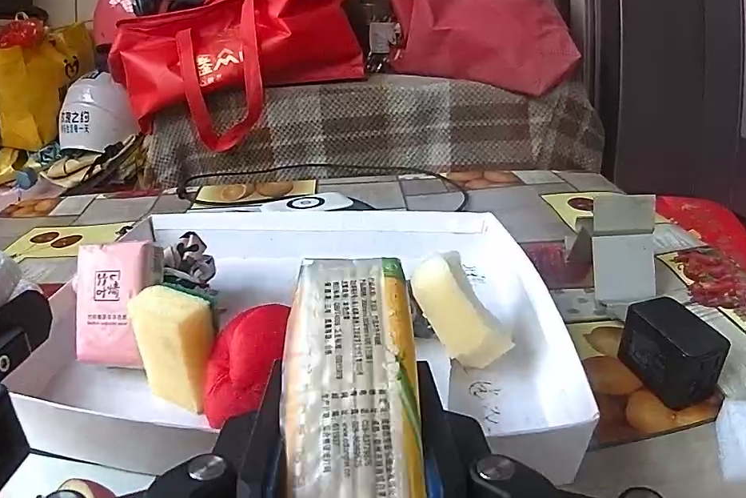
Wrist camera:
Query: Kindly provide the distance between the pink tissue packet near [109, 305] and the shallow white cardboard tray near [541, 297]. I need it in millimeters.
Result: 248 millimeters
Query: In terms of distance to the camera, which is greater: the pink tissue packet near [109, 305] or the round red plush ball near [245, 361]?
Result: the pink tissue packet
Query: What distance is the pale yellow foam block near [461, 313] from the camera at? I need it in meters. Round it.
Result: 0.24 meters
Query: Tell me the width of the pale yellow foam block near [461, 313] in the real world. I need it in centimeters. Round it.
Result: 3 centimeters
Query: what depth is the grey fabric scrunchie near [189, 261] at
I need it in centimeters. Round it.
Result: 30 centimeters
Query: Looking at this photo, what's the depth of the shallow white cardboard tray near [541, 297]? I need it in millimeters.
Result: 273 millimeters
